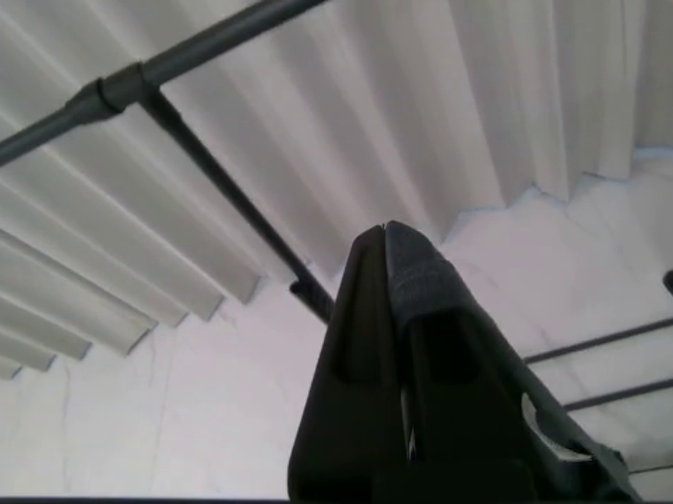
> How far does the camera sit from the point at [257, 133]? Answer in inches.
Around 48.5 in
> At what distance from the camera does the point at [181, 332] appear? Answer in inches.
Around 70.6 in
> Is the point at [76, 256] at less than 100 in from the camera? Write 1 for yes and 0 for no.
1
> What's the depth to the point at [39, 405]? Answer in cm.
Around 190.6 cm
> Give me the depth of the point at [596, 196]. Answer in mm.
Around 1371 mm
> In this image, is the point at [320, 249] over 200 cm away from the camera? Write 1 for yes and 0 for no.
0
